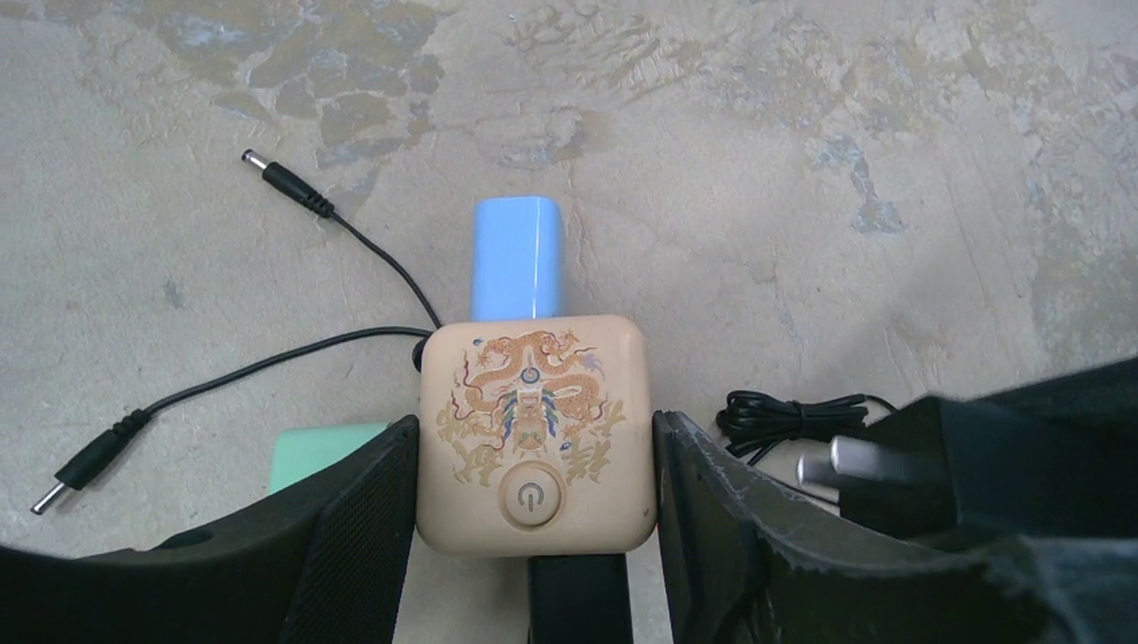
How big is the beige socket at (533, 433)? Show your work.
Actual size ≈ 5.4 cm
Opposite edges: (530, 320), (538, 554)
Size in the image = √((538 − 530)² + (554 − 320)²) = 234 px
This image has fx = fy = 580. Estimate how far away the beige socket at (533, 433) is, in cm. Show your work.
Distance = focal length × actual size / size in the image = 580 × 5.4 / 234 = 13.4 cm
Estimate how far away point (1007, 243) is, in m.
0.300
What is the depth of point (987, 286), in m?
0.288
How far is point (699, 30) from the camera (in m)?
0.288
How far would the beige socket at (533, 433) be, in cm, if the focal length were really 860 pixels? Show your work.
Distance = focal length × actual size / size in the image = 860 × 5.4 / 234 = 19.8 cm
